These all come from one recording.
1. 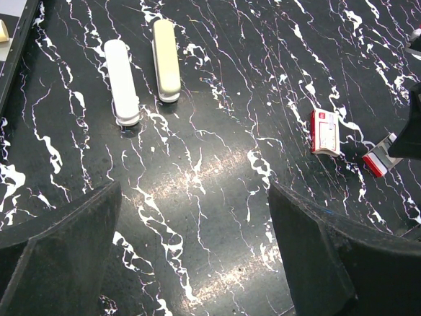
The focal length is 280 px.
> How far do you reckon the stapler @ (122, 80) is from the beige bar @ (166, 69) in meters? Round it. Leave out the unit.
0.06
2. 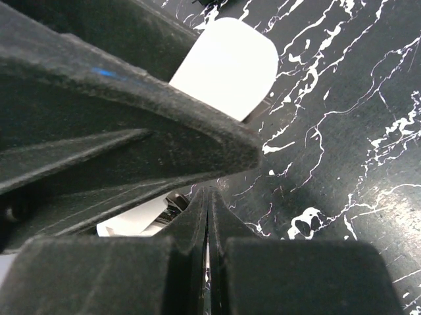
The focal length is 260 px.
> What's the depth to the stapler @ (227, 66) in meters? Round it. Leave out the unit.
0.07
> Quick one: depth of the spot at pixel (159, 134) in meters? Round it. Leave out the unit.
0.06
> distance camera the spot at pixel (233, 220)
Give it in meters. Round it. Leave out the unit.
0.10
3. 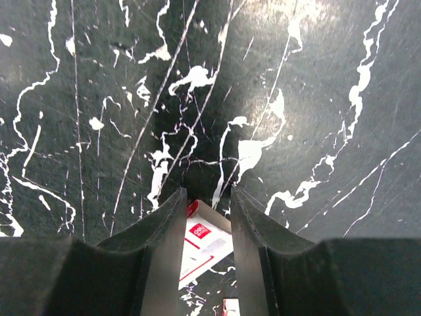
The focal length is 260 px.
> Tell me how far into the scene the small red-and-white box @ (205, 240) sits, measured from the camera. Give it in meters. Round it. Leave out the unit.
0.15
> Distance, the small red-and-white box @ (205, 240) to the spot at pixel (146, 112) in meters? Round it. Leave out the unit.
0.08
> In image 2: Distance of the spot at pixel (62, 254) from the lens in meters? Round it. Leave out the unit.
0.03
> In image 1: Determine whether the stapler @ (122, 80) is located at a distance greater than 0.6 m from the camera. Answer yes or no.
no
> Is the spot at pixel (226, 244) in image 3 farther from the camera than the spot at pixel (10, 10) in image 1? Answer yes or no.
no
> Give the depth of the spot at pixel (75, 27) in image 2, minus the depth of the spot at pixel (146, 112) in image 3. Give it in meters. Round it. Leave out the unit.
-0.05
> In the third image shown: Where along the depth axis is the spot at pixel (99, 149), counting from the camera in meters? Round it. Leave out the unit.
0.14
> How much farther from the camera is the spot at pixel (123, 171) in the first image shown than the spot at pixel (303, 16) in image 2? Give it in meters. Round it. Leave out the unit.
0.07
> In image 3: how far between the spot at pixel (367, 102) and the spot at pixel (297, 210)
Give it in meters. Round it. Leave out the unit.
0.07
